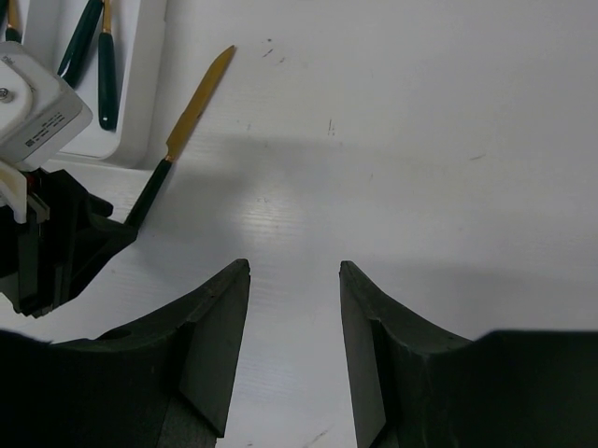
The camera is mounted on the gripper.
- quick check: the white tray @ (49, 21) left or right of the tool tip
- left
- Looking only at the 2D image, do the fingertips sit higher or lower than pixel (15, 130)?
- lower
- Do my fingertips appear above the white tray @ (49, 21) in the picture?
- no
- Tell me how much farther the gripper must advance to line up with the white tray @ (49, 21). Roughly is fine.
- 26 cm
